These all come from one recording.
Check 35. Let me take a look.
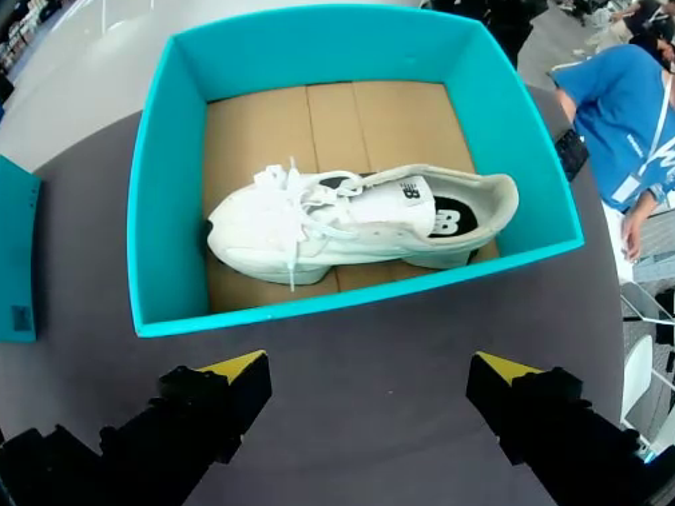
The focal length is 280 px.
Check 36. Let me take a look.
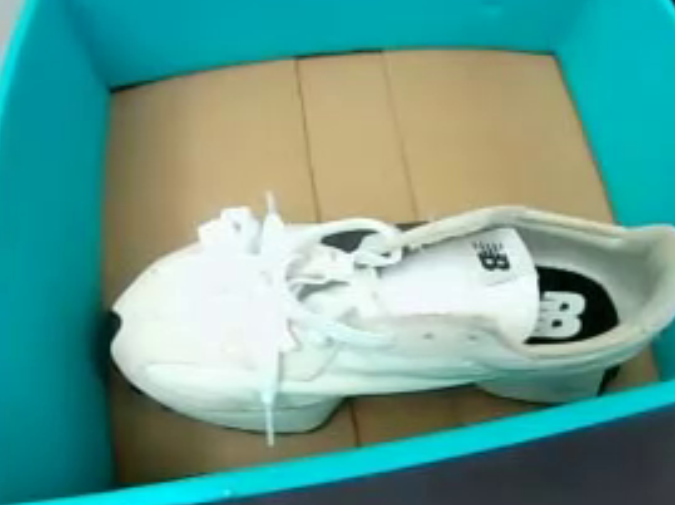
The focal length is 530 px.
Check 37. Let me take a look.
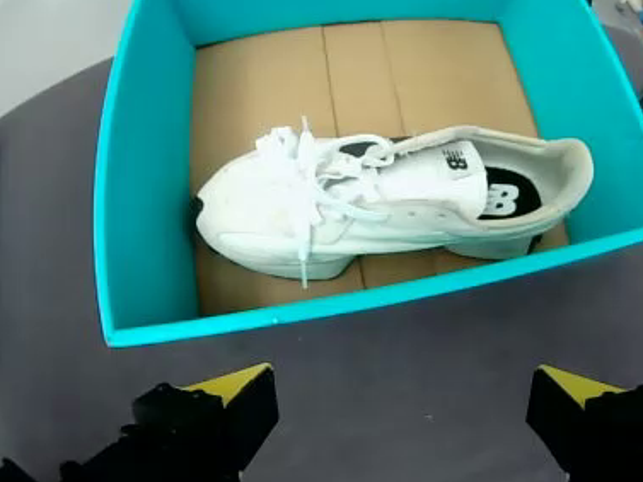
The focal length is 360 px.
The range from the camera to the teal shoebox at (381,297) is 0.162 meters.
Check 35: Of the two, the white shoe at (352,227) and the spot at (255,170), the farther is the spot at (255,170).
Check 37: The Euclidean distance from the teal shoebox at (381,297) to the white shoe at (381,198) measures 0.078 meters.
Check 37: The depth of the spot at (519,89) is 0.320 meters.
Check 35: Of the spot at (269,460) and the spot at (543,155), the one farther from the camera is the spot at (269,460).
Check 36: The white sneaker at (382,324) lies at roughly 0.208 meters from the camera.
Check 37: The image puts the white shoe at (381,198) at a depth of 0.219 meters.
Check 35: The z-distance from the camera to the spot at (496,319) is 0.307 meters.
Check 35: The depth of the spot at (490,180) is 0.220 meters.
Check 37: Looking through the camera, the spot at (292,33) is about 0.342 meters away.
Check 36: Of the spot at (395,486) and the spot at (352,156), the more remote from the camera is the spot at (352,156).
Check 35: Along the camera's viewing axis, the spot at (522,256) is 0.177 meters out.
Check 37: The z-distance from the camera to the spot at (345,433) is 0.281 meters.
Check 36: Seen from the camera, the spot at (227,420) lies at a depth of 0.251 meters.
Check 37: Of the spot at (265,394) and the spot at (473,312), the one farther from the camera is the spot at (473,312).
